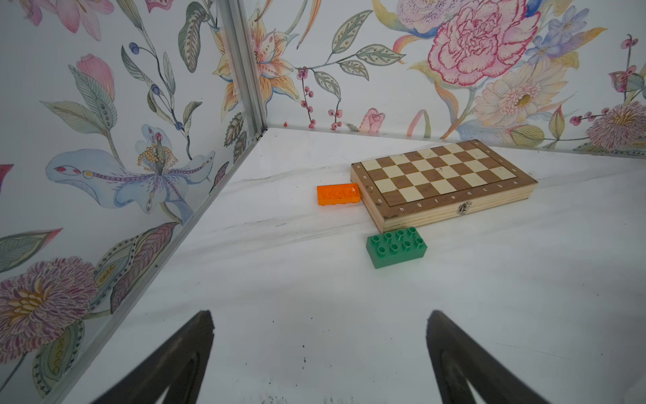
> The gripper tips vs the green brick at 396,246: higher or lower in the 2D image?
The gripper tips are lower in the 2D image.
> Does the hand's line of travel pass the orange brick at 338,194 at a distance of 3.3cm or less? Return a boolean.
false
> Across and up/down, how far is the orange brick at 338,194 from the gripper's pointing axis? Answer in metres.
Move 0.032m to the right and 0.064m down.
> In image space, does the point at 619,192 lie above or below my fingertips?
The point at 619,192 appears above the fingertips in the photo.
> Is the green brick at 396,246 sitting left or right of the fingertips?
Going by the photo, right.
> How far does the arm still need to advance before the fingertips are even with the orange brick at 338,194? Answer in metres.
0.249m in the pointing direction.
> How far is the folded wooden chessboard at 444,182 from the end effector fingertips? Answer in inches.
That's about 12.0in.
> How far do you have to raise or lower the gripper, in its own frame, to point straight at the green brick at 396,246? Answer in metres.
Move 0.081m down.
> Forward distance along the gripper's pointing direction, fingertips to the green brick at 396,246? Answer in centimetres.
About 15.1cm.
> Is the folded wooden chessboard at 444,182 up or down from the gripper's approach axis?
Move down.
